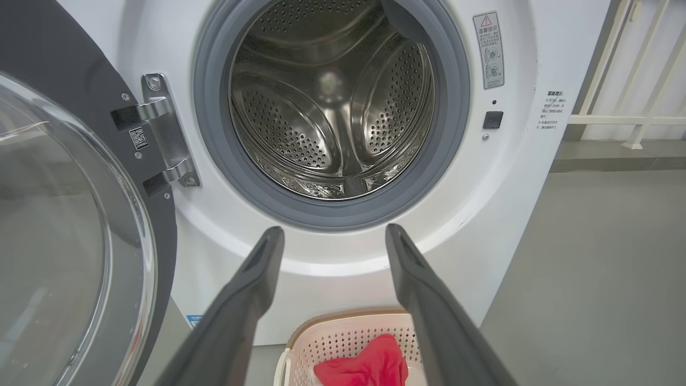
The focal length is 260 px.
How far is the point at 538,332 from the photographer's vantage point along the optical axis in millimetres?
585

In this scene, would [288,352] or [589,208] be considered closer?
[288,352]

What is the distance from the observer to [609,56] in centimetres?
117.7

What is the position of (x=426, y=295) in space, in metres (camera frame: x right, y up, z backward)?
(0.022, -0.024, -0.070)

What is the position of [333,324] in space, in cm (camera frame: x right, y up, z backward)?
(-2.1, -22.0, -47.8)

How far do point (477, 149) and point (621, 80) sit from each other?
163.6 cm

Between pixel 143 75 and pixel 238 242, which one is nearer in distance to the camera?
pixel 143 75

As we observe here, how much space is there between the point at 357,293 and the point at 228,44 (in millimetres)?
416

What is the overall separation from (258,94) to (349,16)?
0.284 m

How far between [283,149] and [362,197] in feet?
1.299

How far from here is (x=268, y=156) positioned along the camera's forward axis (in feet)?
2.450

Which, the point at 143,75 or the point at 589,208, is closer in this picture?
the point at 143,75

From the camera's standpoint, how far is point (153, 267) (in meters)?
0.204

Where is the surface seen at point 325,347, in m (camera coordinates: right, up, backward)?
(-0.038, -0.272, -0.494)

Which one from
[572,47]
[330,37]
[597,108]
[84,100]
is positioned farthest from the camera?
[597,108]

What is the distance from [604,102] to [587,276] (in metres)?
1.196

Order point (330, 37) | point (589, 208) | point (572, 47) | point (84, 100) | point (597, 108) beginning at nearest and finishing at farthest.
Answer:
point (84, 100) < point (572, 47) < point (330, 37) < point (589, 208) < point (597, 108)

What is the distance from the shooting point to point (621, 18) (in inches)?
42.73

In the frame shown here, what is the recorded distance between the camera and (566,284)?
0.697 m

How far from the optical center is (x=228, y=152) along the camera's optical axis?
1.121ft

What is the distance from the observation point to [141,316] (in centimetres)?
20.3

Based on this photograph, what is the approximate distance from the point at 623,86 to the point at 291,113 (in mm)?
1740

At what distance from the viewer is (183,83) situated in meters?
0.295
